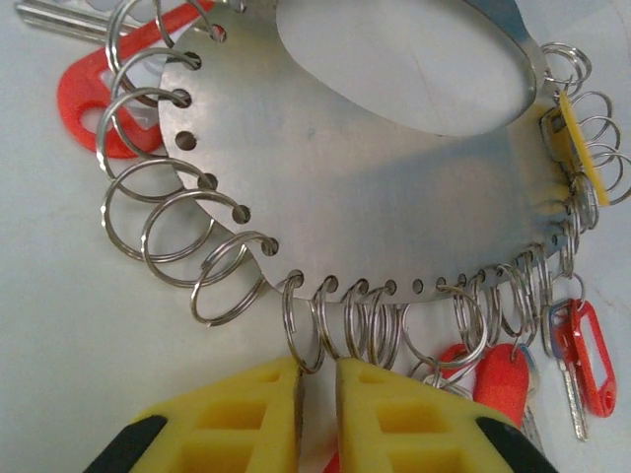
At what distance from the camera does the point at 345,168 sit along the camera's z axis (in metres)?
0.107

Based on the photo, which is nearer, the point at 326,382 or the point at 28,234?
the point at 28,234

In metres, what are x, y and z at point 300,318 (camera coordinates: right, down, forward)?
(-0.003, 0.021, 0.098)

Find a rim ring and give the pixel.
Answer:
(296,330)

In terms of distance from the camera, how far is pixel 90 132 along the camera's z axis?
0.263 ft

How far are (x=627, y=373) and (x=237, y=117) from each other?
19.6cm

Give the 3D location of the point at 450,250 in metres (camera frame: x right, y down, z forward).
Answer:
(0.043, 0.004, 0.121)

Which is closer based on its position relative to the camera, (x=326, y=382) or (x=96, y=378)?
(x=96, y=378)

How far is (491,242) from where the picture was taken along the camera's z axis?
130 mm

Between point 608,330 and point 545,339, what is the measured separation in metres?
0.048

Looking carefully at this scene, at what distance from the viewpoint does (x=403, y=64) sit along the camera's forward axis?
0.128 metres

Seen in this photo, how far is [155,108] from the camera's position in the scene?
8.6 cm

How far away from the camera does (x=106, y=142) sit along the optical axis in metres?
0.081

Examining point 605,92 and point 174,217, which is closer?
point 174,217

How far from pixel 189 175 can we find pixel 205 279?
2.3 cm

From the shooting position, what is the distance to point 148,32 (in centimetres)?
8.8

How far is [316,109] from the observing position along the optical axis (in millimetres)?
106

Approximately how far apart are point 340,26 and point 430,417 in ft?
0.355
